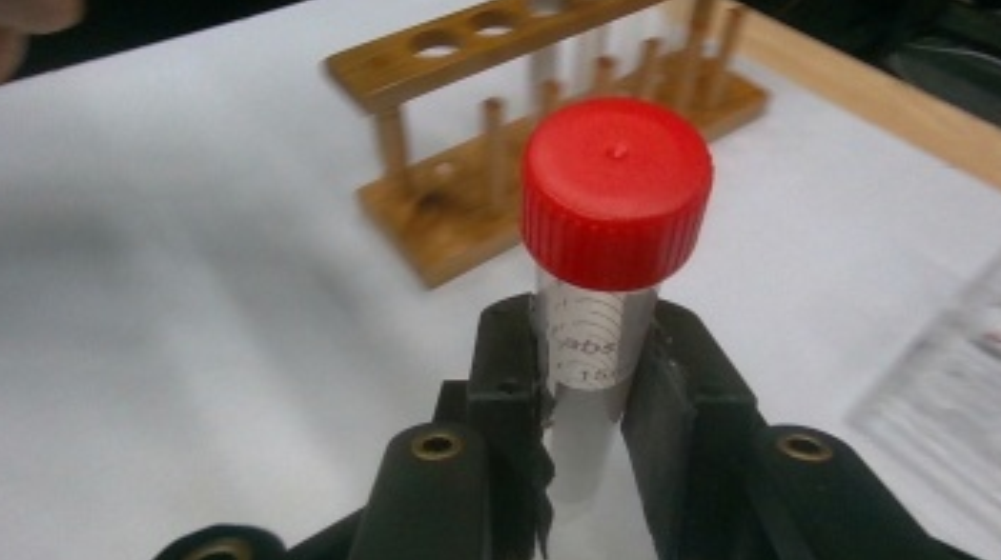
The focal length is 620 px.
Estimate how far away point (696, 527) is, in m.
0.076
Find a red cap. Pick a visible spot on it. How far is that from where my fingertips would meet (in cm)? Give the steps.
Where the fingertips would meet: pixel (571, 352), depth ~ 11.2 cm
Red cap: pixel (619, 164), depth ~ 5.6 cm
Ahead = object depth - fingertip depth = 5.6 - 11.2 = -5.6 cm
Right of the fingertips ~ 0.0 cm
Down from the fingertips ~ -2.0 cm
Distance = sqrt(ahead**2 + right**2 + down**2) = sqrt((-5.6)**2 + 0.0**2 + (-2.0)**2) = 5.9 cm
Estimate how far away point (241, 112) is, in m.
0.371
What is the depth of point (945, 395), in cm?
21.1
